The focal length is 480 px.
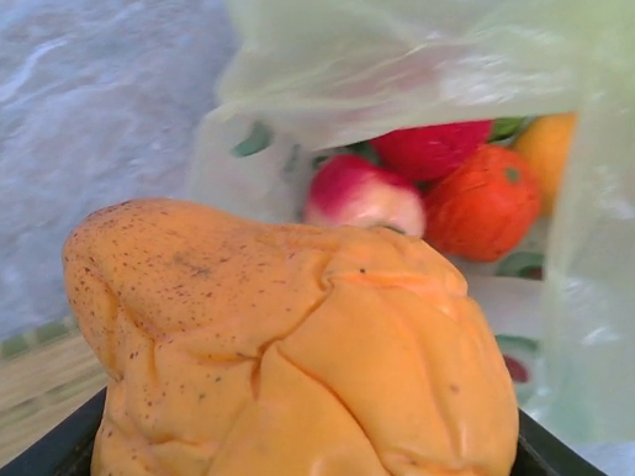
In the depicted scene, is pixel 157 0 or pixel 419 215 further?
pixel 157 0

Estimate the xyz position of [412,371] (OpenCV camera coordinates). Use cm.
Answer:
(1.3, 1.8, 6.7)

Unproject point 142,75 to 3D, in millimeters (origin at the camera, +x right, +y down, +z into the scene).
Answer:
(-109, -101, 291)

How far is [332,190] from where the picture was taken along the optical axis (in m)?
0.23

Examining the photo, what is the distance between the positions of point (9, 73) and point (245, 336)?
0.29 meters

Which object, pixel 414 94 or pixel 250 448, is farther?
pixel 414 94

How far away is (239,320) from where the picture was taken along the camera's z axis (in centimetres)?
7.2

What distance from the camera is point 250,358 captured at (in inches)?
2.68

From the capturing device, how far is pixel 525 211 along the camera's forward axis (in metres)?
0.25

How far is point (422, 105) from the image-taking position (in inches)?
4.49

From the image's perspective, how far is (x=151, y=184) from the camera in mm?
258

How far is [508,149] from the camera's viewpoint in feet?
0.90

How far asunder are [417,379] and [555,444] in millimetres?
19

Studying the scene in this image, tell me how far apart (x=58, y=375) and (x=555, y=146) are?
268 millimetres

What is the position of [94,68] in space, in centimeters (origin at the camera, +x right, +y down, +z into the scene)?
(-13.8, -10.4, 28.6)

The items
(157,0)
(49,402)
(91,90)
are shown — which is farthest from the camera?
(157,0)

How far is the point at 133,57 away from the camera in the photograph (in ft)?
0.98

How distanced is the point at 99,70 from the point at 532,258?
0.28 meters

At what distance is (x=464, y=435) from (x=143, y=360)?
46mm

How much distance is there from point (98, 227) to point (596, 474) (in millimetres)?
87

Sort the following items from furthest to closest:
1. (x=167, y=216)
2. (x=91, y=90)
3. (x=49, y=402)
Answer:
(x=91, y=90), (x=49, y=402), (x=167, y=216)

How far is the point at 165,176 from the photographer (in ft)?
0.86
